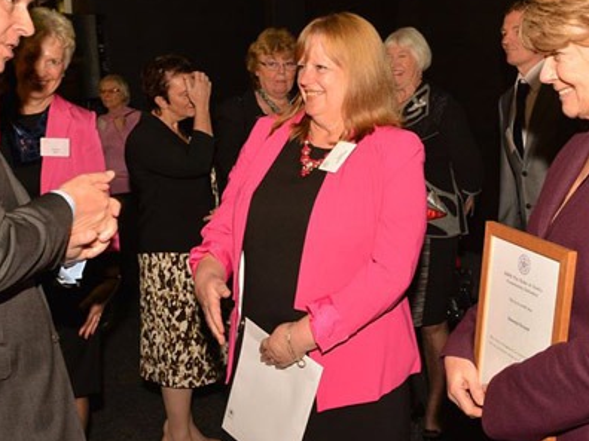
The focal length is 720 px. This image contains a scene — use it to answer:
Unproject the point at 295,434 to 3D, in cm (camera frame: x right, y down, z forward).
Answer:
(0, 56, 188)

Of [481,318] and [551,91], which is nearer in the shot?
[481,318]

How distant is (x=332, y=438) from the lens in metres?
1.99

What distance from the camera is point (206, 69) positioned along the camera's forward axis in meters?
7.35

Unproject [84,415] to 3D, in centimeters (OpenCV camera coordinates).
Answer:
(-88, 81, 301)

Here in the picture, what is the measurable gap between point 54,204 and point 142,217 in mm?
1746

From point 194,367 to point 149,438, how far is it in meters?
0.67

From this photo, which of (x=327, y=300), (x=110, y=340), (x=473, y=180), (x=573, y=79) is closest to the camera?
(x=573, y=79)

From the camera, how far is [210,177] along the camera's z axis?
3277mm

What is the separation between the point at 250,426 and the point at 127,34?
19.1 feet

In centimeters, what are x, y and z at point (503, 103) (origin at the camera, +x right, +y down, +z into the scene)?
(90, -51, 309)

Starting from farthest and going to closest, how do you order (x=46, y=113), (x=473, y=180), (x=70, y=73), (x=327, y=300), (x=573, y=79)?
(x=70, y=73), (x=473, y=180), (x=46, y=113), (x=327, y=300), (x=573, y=79)

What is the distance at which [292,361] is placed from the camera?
1872 millimetres

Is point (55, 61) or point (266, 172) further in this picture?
point (55, 61)

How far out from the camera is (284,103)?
376 cm

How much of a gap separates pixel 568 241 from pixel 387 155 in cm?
71

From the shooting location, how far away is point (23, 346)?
1.39m

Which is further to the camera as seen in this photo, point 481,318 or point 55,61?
point 55,61

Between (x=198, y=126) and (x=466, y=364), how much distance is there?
1847 mm

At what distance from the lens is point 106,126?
5.59 meters

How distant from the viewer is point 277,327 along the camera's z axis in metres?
1.95

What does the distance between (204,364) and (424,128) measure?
1430 mm

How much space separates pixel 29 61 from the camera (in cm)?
252
